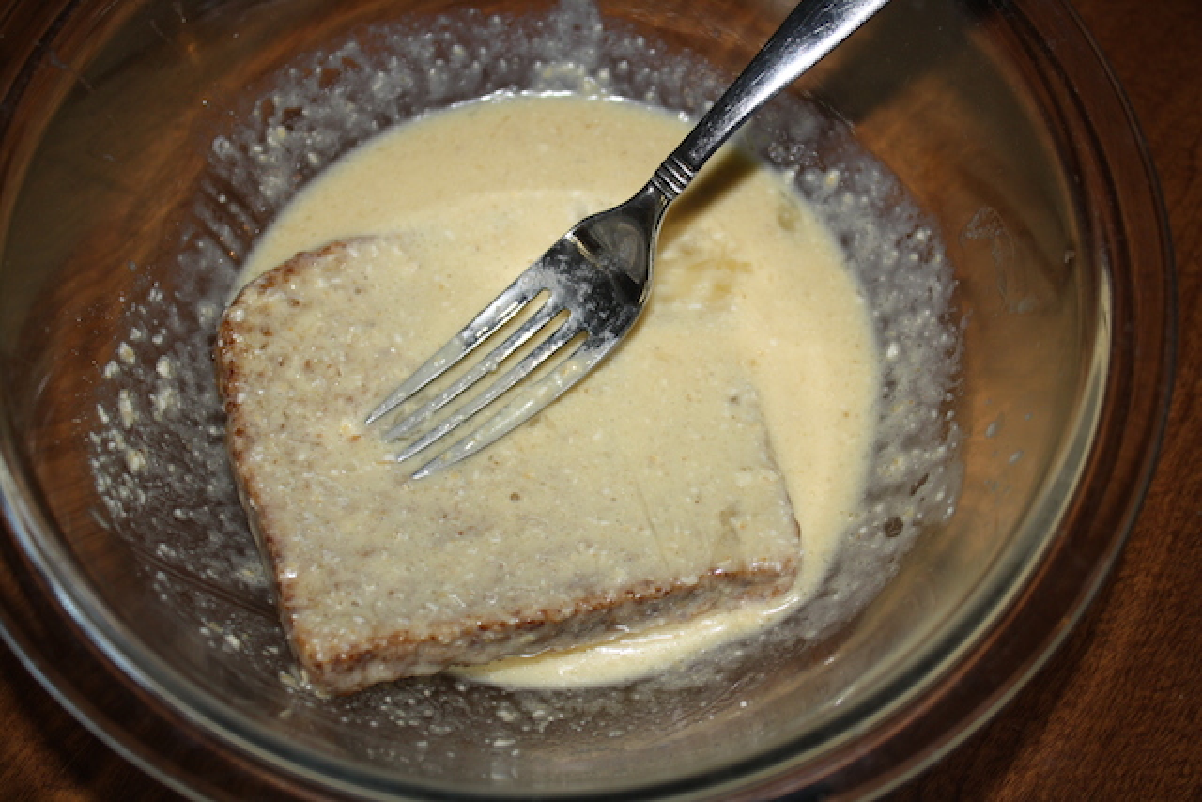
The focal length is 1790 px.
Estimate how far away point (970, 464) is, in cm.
33.2
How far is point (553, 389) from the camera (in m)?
0.342
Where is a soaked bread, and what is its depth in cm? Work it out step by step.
Position in the image: (498, 513)
Edge pixels: (228, 429), (797, 553)
Size in the image = √((797 - 228)² + (553 - 429)²) = 582 px
True size ≈ 10.8 cm
Depth = focal length × true size / size in the image = 1790 × 10.8 / 582 = 33.2 cm
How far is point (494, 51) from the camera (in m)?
0.390
